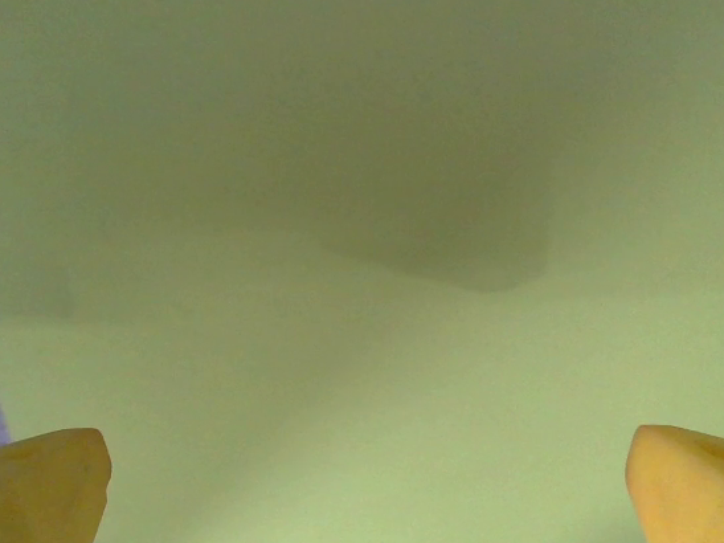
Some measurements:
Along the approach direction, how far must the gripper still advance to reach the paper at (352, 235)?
It's 3.5 centimeters.
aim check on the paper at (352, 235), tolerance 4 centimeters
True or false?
true
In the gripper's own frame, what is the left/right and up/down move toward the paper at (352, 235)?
Shift 0.3 centimeters left and 2.9 centimeters up.
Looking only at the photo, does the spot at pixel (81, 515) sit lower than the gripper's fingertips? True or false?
True.
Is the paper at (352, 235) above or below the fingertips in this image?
The paper at (352, 235) appears above the fingertips in the image.
